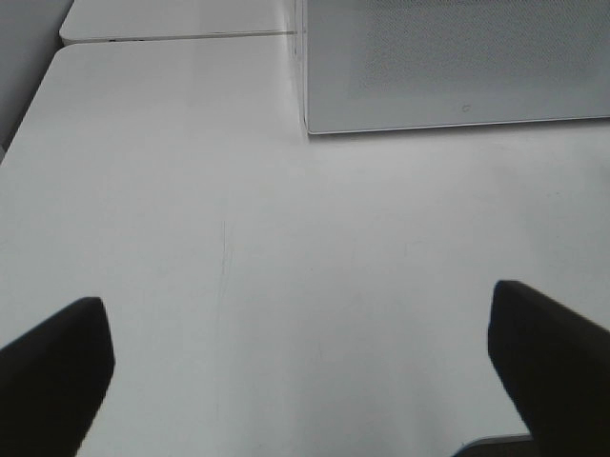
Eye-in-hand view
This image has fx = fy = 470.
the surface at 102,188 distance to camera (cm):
50.8
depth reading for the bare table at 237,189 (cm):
49.9
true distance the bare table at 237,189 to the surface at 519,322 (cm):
41.2
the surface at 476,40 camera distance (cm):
45.4
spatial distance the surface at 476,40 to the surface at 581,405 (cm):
43.2
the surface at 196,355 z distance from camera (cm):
38.4
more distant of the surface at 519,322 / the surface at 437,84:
surface at 437,84
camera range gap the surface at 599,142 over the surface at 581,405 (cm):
43.5
